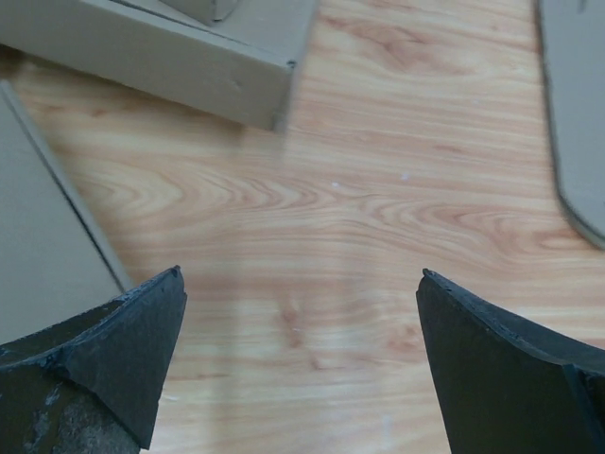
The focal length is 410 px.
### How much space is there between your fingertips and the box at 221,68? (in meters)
about 0.127m

